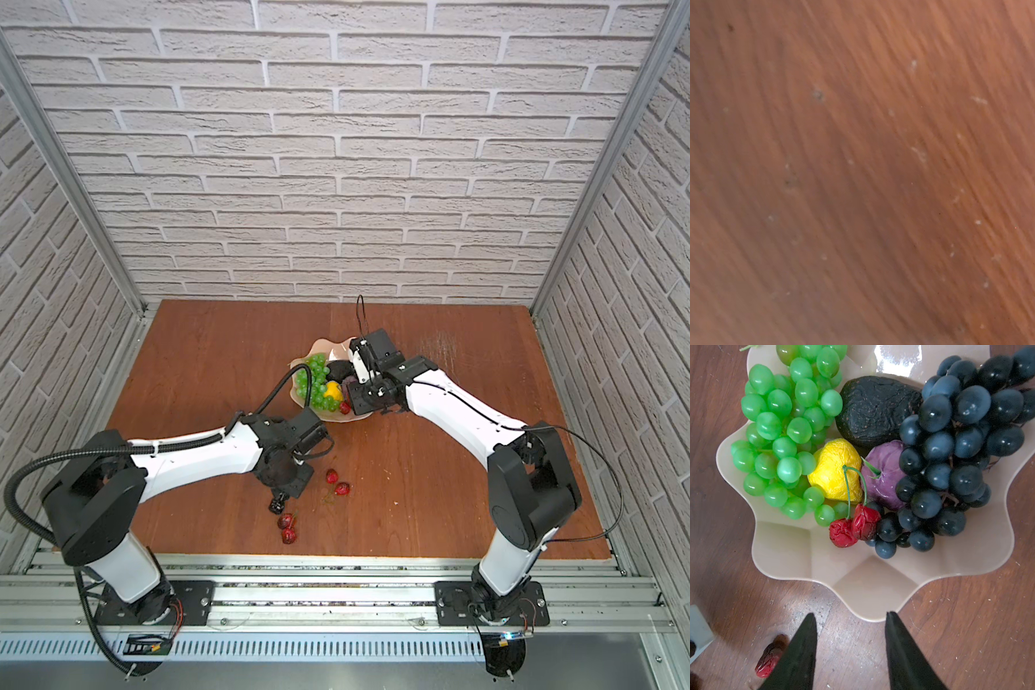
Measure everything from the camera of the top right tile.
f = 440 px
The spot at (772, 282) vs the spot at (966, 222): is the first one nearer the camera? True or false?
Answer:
false
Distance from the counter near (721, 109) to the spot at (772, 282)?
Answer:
roughly 40 millimetres
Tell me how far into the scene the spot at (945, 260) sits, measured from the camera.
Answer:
roughly 103 millimetres
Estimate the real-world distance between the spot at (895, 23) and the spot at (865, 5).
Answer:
roughly 6 millimetres
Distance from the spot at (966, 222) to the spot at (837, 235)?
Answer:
roughly 30 millimetres
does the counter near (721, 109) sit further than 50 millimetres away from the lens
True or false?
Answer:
true
